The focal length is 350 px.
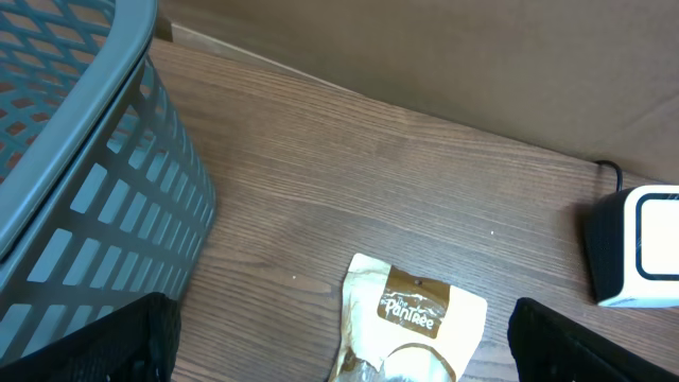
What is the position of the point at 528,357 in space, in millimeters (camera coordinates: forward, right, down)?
(86, 48, 42)

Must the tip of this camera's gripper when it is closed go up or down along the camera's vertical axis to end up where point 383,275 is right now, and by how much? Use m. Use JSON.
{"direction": "down", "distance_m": 0.058}

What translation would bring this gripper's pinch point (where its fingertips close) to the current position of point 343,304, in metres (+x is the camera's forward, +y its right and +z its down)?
(0.283, 0.003, 0.089)

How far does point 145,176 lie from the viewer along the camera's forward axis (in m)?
0.22

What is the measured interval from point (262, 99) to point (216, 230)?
0.630ft

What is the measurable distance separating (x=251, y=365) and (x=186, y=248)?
0.471 ft

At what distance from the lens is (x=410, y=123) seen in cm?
46.8

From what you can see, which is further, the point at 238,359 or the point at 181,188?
the point at 238,359

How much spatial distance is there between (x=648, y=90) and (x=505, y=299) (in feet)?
0.84

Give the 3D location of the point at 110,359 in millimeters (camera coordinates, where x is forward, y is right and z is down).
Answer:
(71, -48, 35)

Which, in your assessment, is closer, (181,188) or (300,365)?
(181,188)

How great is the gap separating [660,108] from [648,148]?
0.07 meters

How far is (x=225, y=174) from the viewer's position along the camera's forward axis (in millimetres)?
438

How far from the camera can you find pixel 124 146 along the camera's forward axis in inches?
7.49

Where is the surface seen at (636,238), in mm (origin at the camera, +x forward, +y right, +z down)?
(334, 289, 45)

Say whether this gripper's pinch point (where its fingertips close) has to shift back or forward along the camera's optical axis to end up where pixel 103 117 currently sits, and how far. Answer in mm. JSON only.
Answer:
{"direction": "forward", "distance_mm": 56}

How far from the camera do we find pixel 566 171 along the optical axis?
1.461 feet

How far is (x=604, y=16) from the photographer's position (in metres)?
0.29

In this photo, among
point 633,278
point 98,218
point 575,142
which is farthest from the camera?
point 575,142

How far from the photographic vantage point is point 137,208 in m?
0.22

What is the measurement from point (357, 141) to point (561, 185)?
26.9cm

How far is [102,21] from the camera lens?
10.17 inches

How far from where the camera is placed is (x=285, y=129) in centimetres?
46.2

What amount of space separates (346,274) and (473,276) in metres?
0.15

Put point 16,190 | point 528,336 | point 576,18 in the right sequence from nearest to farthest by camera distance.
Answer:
point 528,336, point 16,190, point 576,18

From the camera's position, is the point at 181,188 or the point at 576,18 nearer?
the point at 181,188

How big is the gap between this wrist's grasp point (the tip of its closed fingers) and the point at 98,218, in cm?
16.1
